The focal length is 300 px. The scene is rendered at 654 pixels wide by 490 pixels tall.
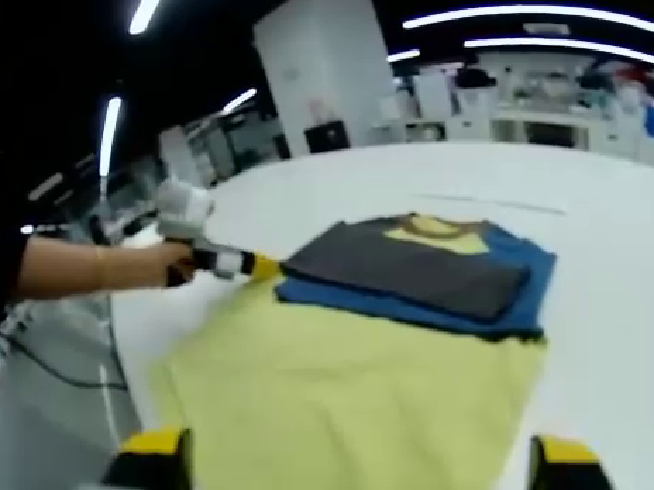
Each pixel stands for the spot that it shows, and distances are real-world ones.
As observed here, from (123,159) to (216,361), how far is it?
5636mm

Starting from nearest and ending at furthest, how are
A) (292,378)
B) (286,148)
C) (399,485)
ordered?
(399,485) < (292,378) < (286,148)

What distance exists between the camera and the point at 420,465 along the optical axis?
5.36 inches

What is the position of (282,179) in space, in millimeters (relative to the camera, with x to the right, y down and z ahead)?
(-174, -259, 1135)

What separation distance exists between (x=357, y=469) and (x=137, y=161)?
5856mm

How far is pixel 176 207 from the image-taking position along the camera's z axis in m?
0.339

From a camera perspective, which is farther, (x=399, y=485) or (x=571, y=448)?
(x=399, y=485)

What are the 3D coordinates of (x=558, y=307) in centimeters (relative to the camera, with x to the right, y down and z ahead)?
(21.1, 4.9, 20.6)

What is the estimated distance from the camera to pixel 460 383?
0.180 m

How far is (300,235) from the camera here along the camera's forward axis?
0.525m

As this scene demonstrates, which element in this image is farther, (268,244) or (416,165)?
(416,165)

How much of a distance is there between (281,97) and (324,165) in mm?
2668

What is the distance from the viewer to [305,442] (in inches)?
6.97

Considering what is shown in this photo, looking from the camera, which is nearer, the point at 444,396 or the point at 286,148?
the point at 444,396

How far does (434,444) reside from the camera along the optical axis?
14.6 cm

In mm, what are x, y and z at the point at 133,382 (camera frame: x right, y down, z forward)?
(-268, 169, 306)

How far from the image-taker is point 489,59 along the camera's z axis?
3896 millimetres

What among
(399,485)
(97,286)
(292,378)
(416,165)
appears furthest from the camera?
(416,165)

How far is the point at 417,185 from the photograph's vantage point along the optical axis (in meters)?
0.604

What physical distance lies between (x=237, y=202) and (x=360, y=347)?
2.967 ft

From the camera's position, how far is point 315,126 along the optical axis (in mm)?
3102

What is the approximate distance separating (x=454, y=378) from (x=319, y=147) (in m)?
2.927

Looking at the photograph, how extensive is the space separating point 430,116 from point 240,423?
2.660m
